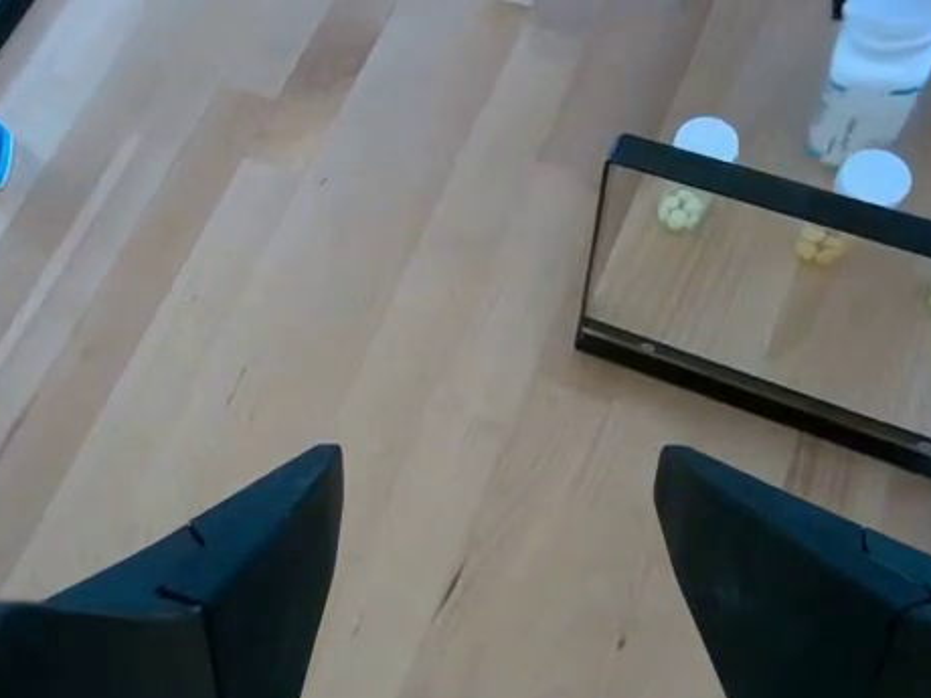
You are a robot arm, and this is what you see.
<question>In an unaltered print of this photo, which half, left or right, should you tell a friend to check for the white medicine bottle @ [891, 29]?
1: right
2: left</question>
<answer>1</answer>
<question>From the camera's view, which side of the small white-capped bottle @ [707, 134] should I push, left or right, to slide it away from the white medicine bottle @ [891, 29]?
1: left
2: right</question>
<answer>2</answer>
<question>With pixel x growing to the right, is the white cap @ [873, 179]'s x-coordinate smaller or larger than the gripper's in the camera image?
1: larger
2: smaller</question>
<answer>1</answer>
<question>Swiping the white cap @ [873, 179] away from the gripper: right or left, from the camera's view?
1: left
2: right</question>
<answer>2</answer>
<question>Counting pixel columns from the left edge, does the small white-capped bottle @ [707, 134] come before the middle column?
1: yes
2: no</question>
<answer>2</answer>
